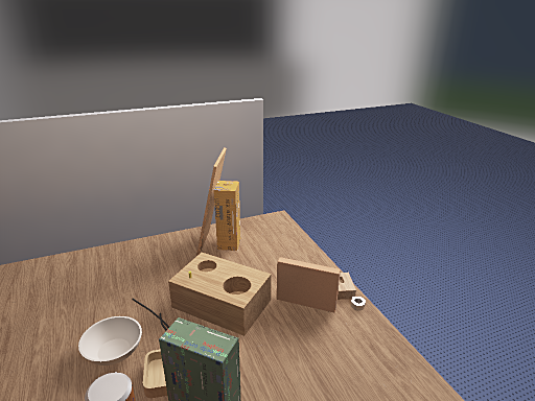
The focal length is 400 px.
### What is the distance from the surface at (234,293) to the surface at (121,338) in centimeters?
21.9cm

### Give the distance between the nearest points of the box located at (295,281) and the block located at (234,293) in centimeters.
1.1cm

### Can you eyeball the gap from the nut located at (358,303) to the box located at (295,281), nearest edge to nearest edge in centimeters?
2.9cm

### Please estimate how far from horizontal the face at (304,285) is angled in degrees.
90 degrees

